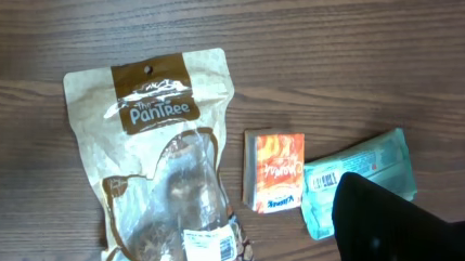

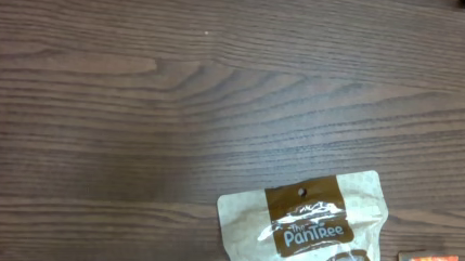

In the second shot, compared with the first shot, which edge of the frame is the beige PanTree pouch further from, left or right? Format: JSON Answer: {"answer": "left"}
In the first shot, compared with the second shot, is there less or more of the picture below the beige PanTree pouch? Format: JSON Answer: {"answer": "more"}
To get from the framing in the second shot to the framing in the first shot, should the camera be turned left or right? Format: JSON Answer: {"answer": "right"}
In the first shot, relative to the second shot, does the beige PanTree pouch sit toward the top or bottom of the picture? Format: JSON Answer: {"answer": "top"}
